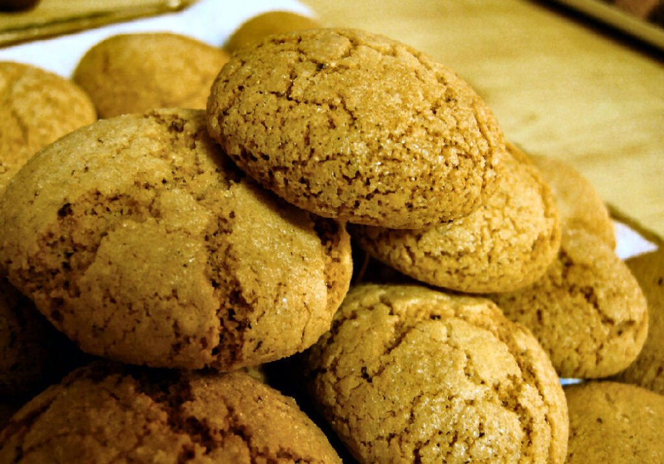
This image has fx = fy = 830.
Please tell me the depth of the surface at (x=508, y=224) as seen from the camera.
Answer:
0.172 m
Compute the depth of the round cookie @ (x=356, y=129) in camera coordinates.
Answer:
0.144 m
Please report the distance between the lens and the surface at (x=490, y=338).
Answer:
0.168 m
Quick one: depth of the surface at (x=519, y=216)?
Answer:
0.175 m
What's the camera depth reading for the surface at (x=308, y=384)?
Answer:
0.169 m
